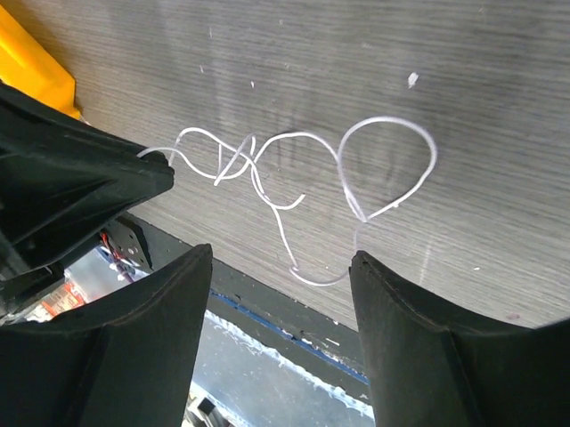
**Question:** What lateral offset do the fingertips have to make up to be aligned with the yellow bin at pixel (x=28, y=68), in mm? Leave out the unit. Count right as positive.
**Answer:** -171

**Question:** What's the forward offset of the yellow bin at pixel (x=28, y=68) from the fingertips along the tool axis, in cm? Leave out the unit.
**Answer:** 14.1

